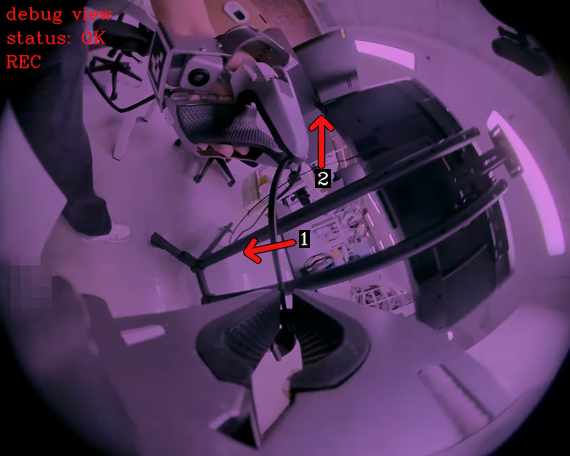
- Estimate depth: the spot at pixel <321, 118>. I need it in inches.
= 24.0
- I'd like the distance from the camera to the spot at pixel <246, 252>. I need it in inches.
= 44.5
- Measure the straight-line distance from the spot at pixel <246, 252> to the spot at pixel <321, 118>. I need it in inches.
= 43.8
